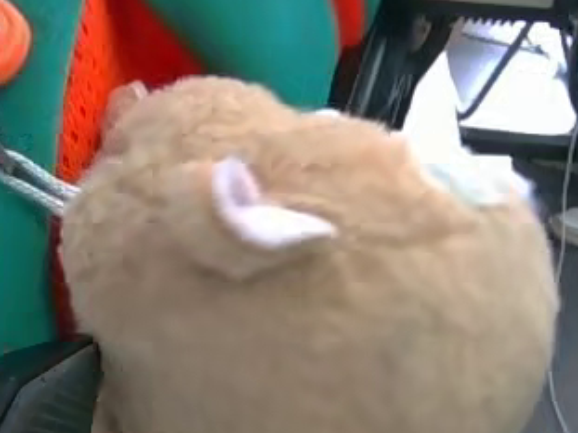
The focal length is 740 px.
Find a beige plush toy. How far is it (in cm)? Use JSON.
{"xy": [320, 307], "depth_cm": 9.0}
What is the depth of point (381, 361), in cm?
9.0
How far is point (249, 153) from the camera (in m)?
0.094
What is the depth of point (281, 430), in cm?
9.4
